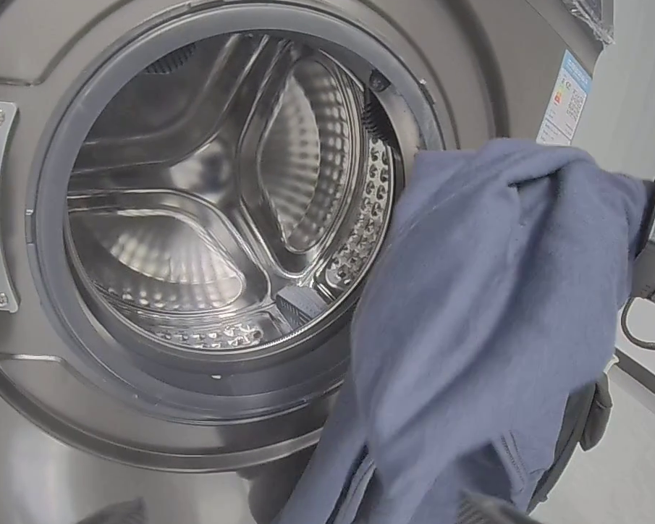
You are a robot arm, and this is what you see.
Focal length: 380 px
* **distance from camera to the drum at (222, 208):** 534mm.
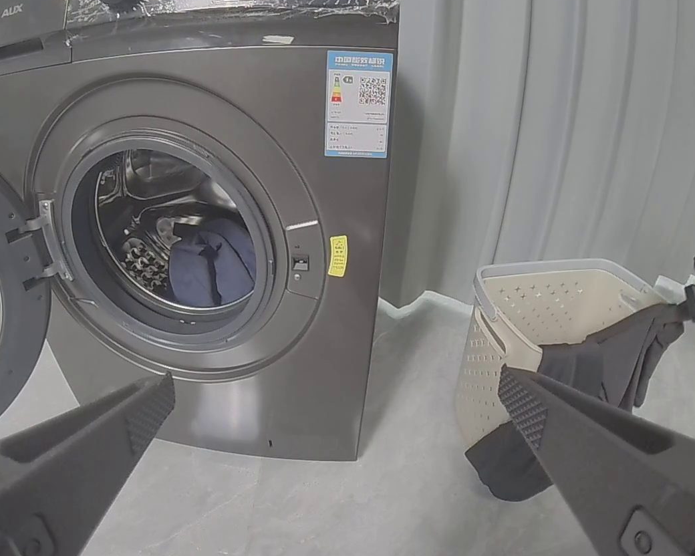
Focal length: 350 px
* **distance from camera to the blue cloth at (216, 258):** 684mm.
